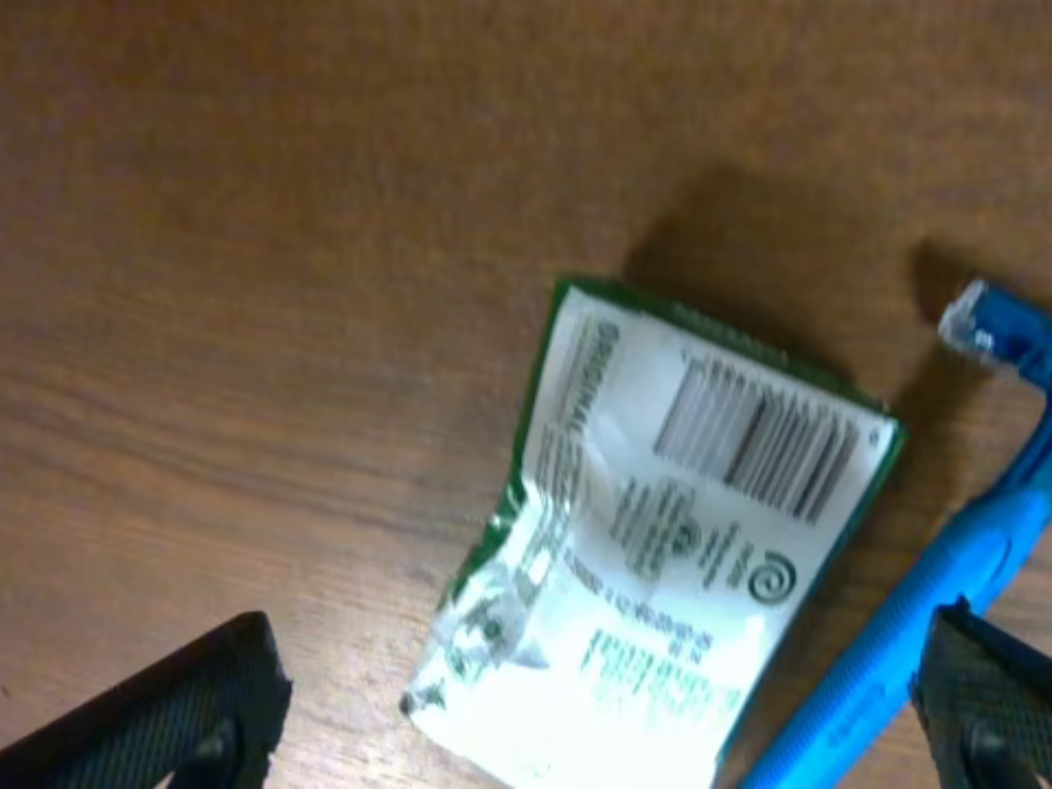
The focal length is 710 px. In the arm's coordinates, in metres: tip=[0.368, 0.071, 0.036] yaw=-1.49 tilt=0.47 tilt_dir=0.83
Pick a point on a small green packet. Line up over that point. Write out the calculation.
Small green packet: pixel (704, 456)
Spot straight below the gripper: (625, 613)
Error right in the image ≈ 0.011 m
Error up in the image ≈ 0.024 m
Image right, in the arm's axes = (cos(yaw), sin(yaw)) = (cos(-1.49), sin(-1.49)) = (0.081, -0.997)
Image up, in the arm's axes = (-sin(yaw), cos(yaw)) = (0.997, 0.081)
Move = error right × image right + error up × image up = 0.011 × (0.081, -0.997) + 0.024 × (0.997, 0.081) = (0.025, -0.009) m
Goal = tip + move = (0.368, 0.071) + (0.025, -0.009) = (0.393, 0.062) m
Length of the move = √(0.025² + (-0.009)²) = 0.027 m
Already lined up (within 0.02 m)? 0.027 ≥ 0.02, so no
